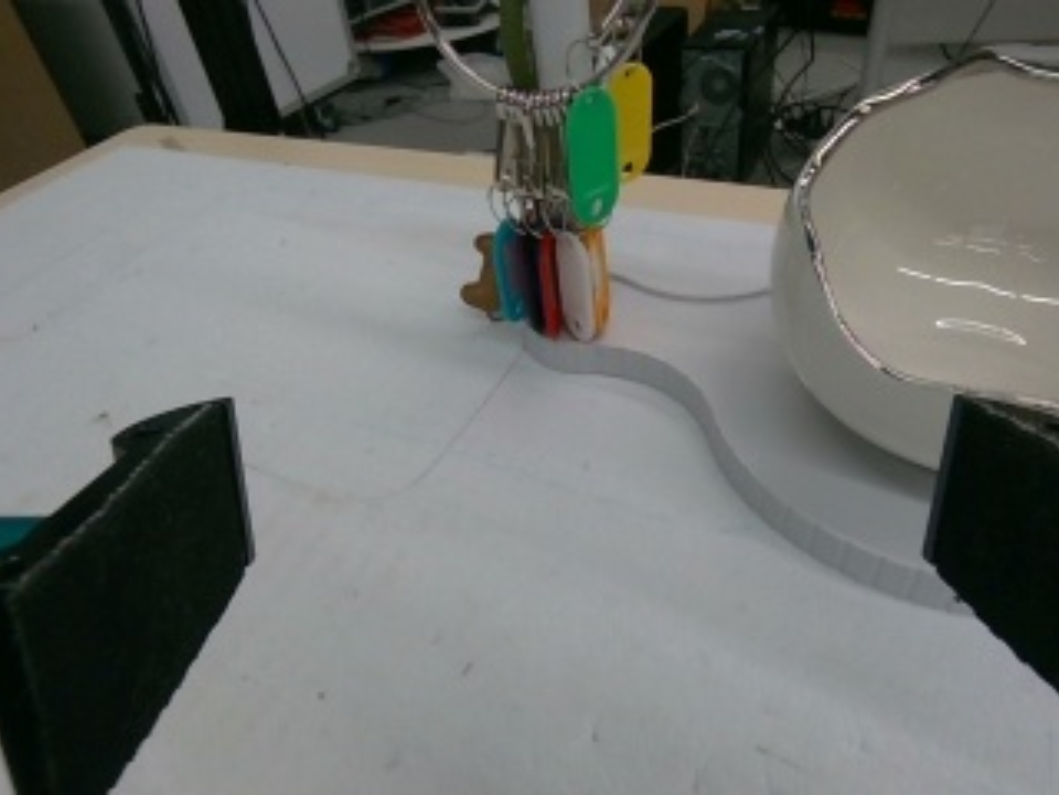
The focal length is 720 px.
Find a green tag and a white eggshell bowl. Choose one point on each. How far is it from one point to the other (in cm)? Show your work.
Green tag: at (594, 177), depth: about 25.0 cm
White eggshell bowl: at (994, 250), depth: about 25.4 cm
Offset across the image: about 14.5 cm
Depth offset = 25.4 - 25.0 = 0.4 cm
Total distance = sqrt(offset across the image^2 + depth offset^2) = sqrt(14.5^2 + 0.4^2) = 14.5 cm
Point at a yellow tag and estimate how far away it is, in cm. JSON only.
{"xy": [630, 87], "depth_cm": 24.6}
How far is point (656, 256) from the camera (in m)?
0.37
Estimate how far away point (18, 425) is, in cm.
33.7
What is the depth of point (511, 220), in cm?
28.3
